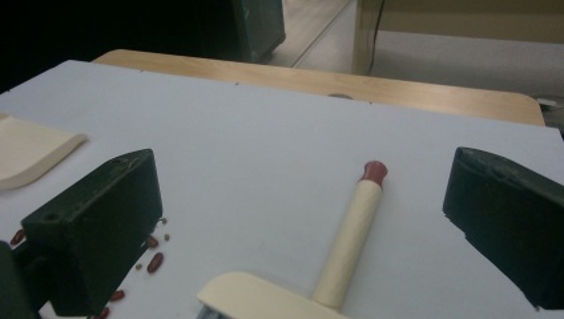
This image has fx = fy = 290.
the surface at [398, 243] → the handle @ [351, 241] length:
1.6 in
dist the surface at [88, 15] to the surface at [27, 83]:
26.0 in
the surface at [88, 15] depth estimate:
40.0 in
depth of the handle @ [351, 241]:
8.7 in
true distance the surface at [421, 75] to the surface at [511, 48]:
27.6 in
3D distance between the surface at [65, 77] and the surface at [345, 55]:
68.5 in
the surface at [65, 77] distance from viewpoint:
20.6 in
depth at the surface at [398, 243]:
9.1 in
